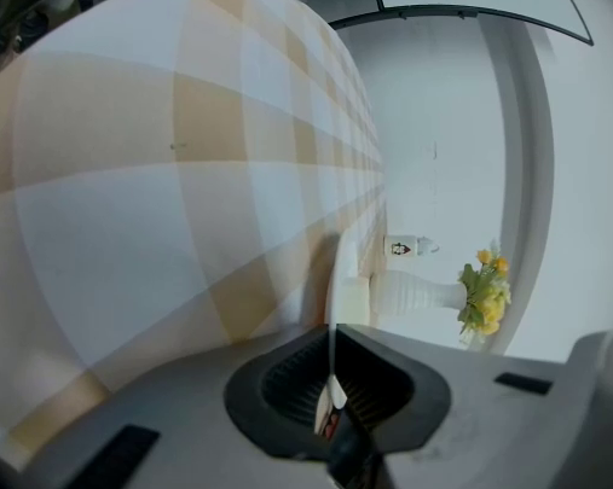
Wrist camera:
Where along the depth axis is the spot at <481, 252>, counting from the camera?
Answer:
28.9 cm
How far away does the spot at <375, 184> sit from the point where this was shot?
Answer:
44.8 cm
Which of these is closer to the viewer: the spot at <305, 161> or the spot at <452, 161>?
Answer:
The spot at <305, 161>
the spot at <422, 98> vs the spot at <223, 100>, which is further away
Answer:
The spot at <422, 98>
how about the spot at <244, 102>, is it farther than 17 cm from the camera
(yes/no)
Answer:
No
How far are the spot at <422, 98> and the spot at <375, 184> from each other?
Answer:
61.3 cm
